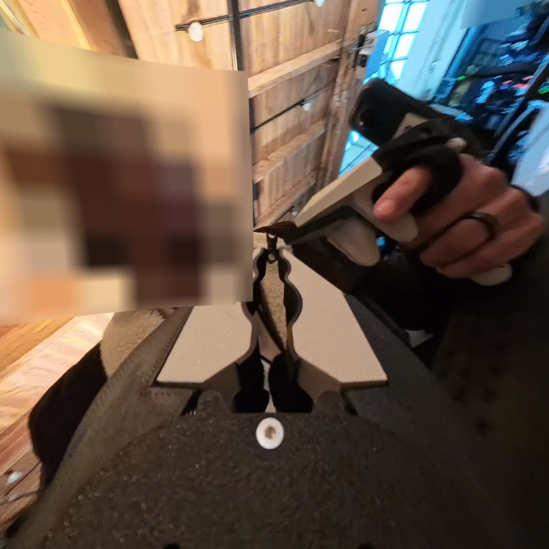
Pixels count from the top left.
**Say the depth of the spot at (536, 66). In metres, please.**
About 1.95 meters.

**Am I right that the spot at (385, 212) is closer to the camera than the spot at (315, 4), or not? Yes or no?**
yes

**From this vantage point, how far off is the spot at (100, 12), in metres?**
Depth: 1.48 meters.

